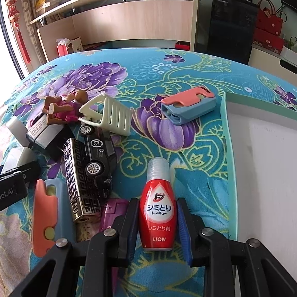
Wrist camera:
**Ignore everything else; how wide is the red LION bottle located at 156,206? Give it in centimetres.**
2.6

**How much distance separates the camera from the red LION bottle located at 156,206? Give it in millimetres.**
105

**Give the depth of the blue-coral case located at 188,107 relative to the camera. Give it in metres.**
0.169

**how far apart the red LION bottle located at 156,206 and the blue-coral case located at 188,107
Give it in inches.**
4.6

